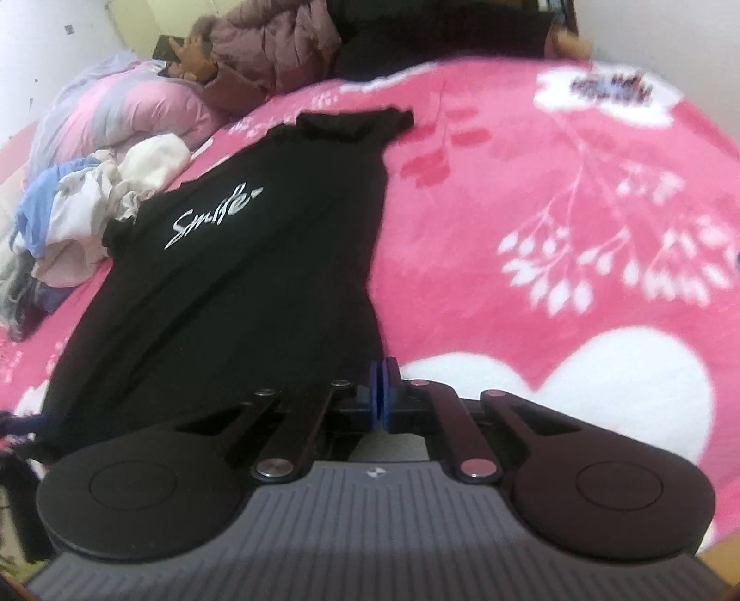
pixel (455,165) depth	291 millimeters
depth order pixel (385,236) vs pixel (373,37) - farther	pixel (373,37)
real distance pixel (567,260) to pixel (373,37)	668 millimeters
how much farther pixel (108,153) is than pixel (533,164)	378 millimeters
